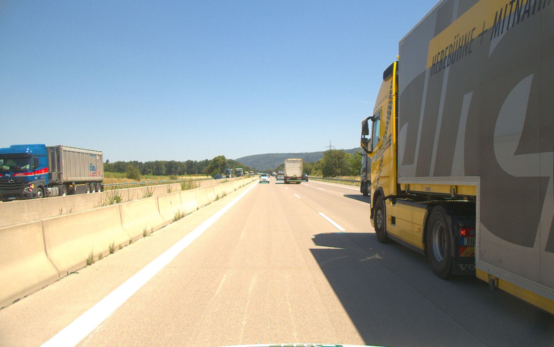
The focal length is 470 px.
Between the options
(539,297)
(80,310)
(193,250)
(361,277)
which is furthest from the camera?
(193,250)

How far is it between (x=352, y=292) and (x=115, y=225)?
5.67 m

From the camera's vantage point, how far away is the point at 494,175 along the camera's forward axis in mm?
5459

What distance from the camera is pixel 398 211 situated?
31.0ft

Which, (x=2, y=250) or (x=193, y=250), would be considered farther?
(x=193, y=250)

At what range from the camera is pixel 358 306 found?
216 inches

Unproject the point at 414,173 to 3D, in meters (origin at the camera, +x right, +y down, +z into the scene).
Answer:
(2.41, 0.04, 8.45)

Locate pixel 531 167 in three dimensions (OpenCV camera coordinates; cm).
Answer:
(252, -3, 470)

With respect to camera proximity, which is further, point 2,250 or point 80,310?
point 2,250

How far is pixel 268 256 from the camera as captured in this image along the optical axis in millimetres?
8695

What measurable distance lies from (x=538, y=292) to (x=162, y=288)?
175 inches

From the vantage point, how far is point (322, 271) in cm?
738

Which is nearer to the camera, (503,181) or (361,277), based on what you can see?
(503,181)

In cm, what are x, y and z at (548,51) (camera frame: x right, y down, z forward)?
(256, -109, 447)

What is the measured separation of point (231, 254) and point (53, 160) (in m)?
30.4

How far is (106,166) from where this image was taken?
45.9 m

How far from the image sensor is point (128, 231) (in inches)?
405

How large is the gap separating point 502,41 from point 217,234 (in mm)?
8198

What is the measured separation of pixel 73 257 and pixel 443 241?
576 centimetres

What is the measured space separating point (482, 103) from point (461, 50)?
0.98 meters

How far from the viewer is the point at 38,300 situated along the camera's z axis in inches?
222

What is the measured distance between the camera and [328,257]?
28.5 feet

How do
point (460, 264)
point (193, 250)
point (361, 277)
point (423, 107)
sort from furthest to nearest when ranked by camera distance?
point (193, 250), point (423, 107), point (361, 277), point (460, 264)
